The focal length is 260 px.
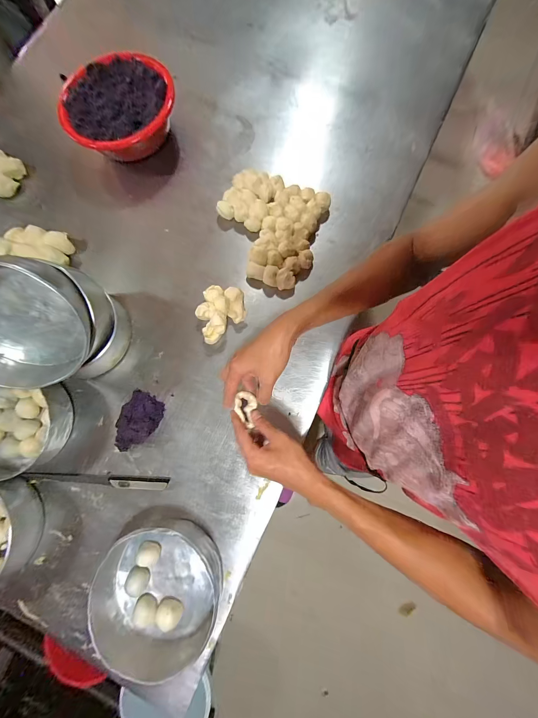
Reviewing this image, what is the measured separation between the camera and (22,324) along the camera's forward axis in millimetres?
473

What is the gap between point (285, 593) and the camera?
4.898 ft

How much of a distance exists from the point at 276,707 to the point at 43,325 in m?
1.979

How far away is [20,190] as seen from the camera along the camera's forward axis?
683 millimetres

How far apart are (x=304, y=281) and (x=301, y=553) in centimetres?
165.2

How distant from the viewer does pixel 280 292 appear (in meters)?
0.589

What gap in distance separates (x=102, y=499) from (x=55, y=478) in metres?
0.107

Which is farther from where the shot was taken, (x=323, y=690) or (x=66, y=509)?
(x=323, y=690)

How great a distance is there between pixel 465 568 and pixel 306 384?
1.134 ft

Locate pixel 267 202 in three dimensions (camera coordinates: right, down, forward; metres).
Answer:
(-0.003, -0.374, 0.631)

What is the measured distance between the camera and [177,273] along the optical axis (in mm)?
632

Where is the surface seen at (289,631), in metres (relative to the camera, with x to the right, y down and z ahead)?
(0.112, 1.457, 1.417)

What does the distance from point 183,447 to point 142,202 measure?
607 mm

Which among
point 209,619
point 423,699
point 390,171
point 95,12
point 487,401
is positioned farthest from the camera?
point 423,699

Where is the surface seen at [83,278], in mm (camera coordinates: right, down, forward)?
(-355, -154, 507)

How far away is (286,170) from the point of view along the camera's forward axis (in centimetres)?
68.2

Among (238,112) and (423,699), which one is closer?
(238,112)

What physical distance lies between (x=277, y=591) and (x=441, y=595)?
1.582m

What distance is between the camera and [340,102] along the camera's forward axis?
696 millimetres

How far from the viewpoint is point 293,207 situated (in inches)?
23.82

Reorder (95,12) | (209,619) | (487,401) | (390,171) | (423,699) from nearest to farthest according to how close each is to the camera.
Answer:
1. (487,401)
2. (209,619)
3. (390,171)
4. (95,12)
5. (423,699)

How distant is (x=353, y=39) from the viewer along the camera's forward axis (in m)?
0.748
